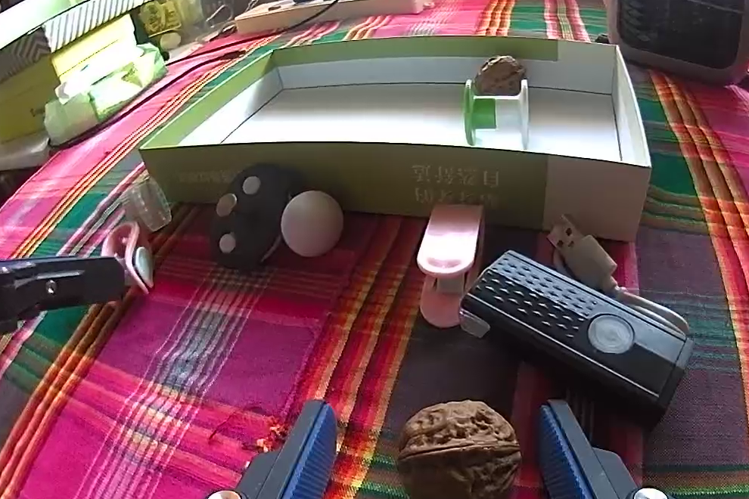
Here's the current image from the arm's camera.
If the camera image is displayed rotated a half-turn, which side, left or right, would the white ball be on relative to the brown walnut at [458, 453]?
Answer: Right
If this image were a map with north pointing down, which of the white ball or the brown walnut would lie further north?
Answer: The brown walnut
In a camera coordinate system whose z axis points into the scene, would the brown walnut sit at a lower z than the white ball?
Answer: Yes
Suppose the white ball and the brown walnut were shifted, keeping their distances from the camera, so it looked straight through both. Which would be in front, the white ball or the brown walnut?
Answer: The brown walnut
If you reflected this image in a mirror held along its side edge, would the reflection show the white ball to the left or right of the brown walnut?
Answer: Right
